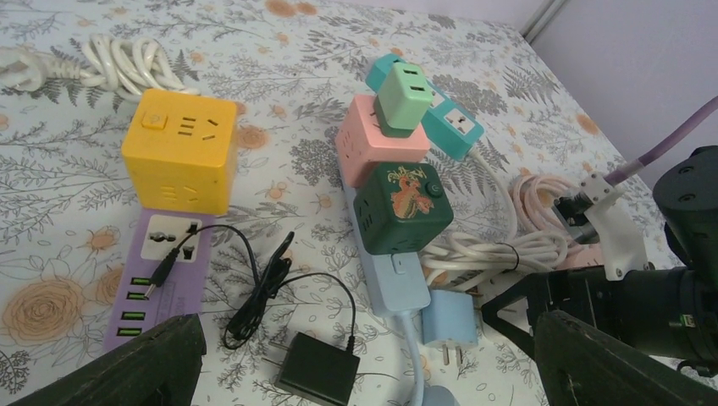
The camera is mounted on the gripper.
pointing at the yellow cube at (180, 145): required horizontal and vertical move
I'd say 114 mm to the left and 8 mm up.
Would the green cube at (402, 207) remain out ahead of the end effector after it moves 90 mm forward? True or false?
True
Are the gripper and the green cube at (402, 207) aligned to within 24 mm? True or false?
False
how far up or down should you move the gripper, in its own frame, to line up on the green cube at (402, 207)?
The up/down move of the end effector in its own frame that lines it up with the green cube at (402, 207) is 44 mm down.
